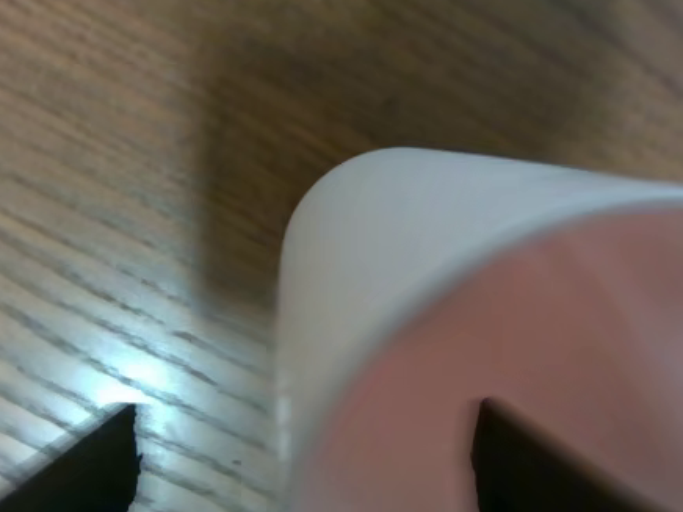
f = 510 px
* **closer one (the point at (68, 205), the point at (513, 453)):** point at (513, 453)
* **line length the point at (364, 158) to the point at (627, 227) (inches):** 3.4
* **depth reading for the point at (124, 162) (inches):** 5.2
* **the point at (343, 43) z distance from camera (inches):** 5.4
